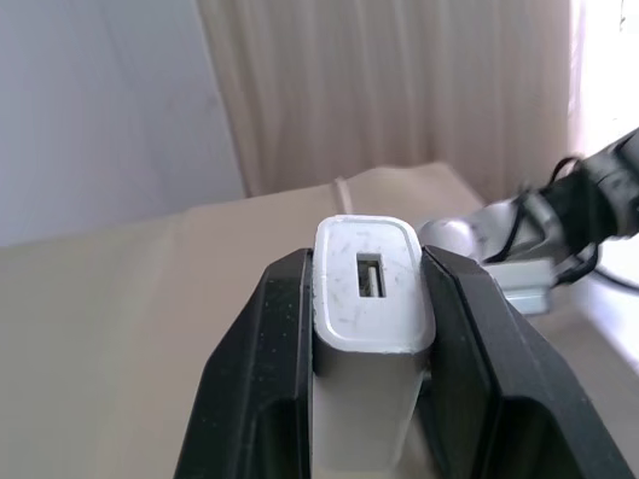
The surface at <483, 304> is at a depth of 7.2 centimetres.
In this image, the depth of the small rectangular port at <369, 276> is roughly 9.5 centimetres.
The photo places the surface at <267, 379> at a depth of 6.2 centimetres.
